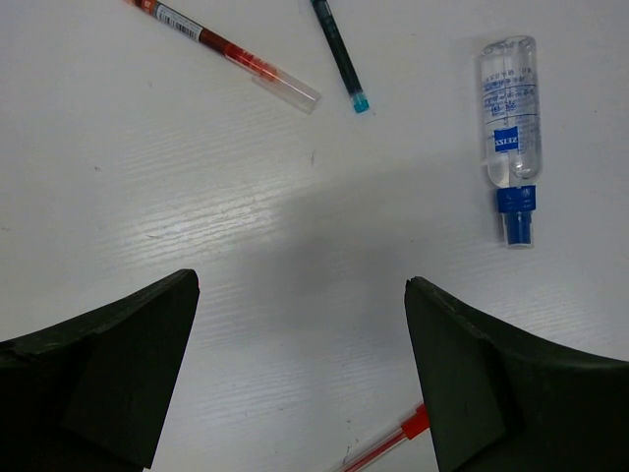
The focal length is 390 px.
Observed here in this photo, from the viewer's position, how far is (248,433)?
0.264 m

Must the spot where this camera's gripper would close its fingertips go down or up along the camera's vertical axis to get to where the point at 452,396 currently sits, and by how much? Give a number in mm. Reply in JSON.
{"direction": "down", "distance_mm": 24}

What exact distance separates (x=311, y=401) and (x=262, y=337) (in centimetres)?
5.6

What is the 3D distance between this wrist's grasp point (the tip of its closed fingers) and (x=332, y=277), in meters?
0.113

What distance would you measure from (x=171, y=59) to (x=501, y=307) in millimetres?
277

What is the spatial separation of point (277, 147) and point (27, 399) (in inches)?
8.27

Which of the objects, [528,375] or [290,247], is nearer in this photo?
[528,375]

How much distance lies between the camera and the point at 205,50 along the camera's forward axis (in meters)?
0.247

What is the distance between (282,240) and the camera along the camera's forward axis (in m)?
0.257

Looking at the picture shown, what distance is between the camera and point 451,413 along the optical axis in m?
0.099

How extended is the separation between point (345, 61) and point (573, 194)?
0.595 ft

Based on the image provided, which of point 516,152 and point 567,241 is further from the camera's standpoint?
point 567,241

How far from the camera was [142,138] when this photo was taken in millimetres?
248

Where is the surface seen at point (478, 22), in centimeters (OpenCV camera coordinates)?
(10.9, -14.5, 25.5)

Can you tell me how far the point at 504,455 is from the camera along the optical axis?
75 millimetres

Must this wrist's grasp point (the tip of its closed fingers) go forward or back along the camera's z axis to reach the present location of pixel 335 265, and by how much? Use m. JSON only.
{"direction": "forward", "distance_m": 0.111}

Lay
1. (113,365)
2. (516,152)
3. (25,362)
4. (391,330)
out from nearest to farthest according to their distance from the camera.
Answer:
1. (25,362)
2. (113,365)
3. (516,152)
4. (391,330)

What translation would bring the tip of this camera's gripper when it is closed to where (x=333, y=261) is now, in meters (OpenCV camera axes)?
(0.019, -0.002, 0.110)

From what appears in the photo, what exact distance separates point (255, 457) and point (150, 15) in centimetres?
30.2

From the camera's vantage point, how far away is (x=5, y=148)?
0.244 metres

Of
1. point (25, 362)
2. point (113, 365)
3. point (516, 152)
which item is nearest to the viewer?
point (25, 362)

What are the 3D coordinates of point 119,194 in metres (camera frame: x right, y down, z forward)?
(-0.127, -0.030, 0.250)

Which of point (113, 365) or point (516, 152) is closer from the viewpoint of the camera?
point (113, 365)

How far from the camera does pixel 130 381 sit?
0.325 ft

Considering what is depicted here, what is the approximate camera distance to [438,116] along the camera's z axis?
0.845 feet

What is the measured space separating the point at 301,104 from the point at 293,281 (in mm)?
117

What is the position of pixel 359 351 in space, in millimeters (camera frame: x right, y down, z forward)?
(31, 77, 265)
